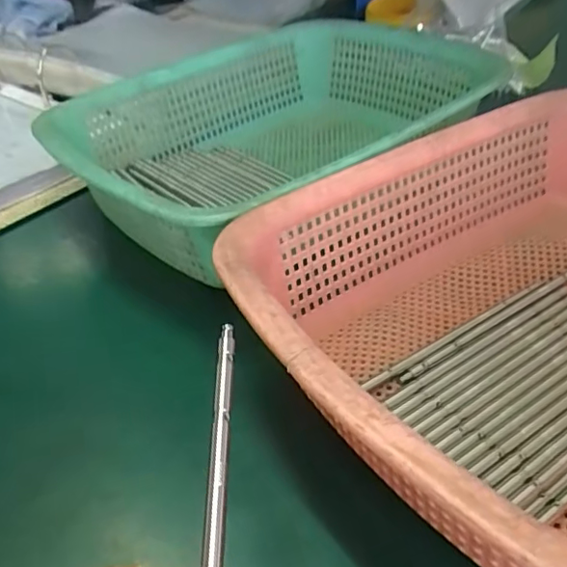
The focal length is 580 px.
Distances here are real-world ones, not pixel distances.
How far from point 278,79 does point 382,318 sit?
0.291 metres

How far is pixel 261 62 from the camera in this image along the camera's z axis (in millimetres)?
507

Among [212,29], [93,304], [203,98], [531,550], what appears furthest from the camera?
[212,29]

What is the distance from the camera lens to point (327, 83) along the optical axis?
53.4 cm

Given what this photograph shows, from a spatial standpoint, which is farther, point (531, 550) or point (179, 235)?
point (179, 235)

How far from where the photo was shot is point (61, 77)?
575 mm

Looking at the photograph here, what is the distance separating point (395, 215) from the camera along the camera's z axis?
1.093 feet

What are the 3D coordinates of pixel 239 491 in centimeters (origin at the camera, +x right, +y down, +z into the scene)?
(-1.9, 9.1, 25.5)

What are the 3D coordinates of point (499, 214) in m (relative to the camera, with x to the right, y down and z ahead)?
(0.140, -0.044, 0.377)

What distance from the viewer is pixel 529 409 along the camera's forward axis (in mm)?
257

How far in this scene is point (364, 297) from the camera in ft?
1.116

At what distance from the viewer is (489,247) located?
377mm

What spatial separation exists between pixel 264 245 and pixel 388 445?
0.133 meters

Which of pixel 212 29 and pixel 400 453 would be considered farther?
pixel 212 29

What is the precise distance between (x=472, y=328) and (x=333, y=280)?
7.8 centimetres

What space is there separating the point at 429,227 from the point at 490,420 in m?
0.135

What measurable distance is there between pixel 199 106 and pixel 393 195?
0.232m

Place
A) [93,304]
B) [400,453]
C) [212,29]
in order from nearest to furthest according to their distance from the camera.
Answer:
[400,453] < [93,304] < [212,29]

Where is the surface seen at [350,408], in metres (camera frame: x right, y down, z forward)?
(0.021, 0.040, 0.185)

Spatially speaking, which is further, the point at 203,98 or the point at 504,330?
the point at 203,98

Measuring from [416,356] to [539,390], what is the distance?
58mm

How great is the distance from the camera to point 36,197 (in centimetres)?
45.0

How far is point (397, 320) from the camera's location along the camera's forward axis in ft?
1.049
